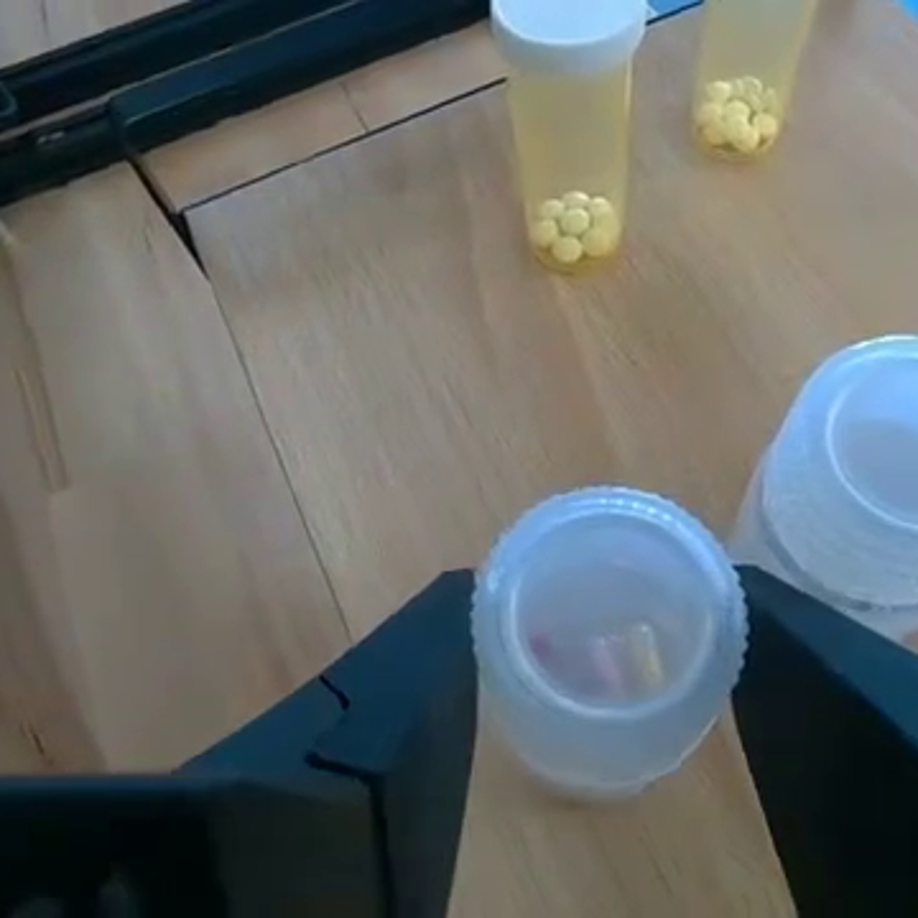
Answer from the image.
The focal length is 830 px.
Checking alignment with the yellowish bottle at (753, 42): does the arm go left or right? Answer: right
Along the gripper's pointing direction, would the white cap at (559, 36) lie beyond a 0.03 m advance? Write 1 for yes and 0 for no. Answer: 1
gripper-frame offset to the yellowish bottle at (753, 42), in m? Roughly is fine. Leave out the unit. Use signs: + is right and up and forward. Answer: 0.04, 0.08, 0.10
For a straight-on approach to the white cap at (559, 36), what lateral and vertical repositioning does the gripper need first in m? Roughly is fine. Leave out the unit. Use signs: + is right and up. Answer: -0.01, 0.07
